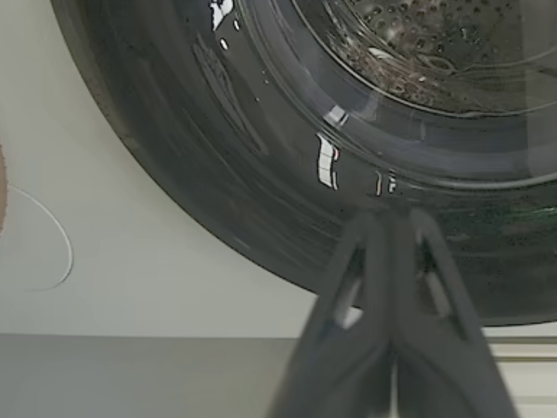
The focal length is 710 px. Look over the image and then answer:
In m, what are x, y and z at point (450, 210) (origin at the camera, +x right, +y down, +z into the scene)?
(0.108, 0.002, 0.450)

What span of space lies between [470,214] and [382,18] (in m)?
0.137

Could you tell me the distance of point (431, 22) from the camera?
0.422 meters

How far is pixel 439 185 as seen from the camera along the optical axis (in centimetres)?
45.3

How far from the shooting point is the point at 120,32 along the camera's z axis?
1.337 feet

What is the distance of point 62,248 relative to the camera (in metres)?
0.574

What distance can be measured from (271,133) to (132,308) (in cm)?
22.3

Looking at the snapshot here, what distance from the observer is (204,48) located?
1.346ft

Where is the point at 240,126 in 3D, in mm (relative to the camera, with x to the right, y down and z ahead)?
(-23, -49, 432)

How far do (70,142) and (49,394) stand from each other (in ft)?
1.194

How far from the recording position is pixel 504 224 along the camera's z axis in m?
0.438

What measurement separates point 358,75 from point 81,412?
1.816 ft

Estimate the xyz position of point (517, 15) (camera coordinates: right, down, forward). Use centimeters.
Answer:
(14.1, -11.6, 40.3)

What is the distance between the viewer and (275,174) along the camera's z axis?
0.444 metres

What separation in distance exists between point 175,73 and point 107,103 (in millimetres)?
49

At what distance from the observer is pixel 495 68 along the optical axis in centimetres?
42.5

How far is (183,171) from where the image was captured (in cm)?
45.1

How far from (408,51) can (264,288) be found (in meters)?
0.211
